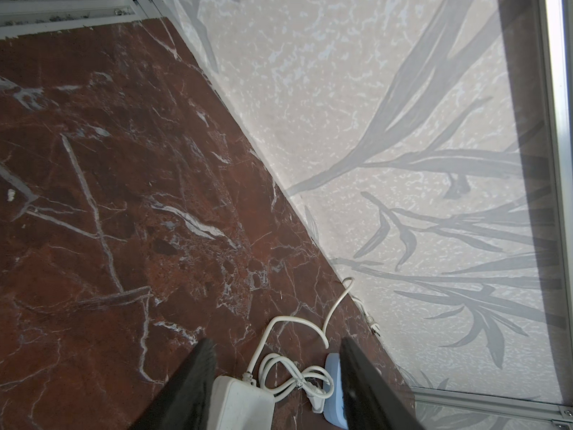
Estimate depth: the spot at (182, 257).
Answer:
27.1 cm.
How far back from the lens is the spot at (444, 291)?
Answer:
55.6 cm.
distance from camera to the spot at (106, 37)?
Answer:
26.1 cm.
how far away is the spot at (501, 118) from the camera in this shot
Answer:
33.9 cm.
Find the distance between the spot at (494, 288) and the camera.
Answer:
51.1 cm.
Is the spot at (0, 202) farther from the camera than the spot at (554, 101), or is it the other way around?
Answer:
The spot at (554, 101).
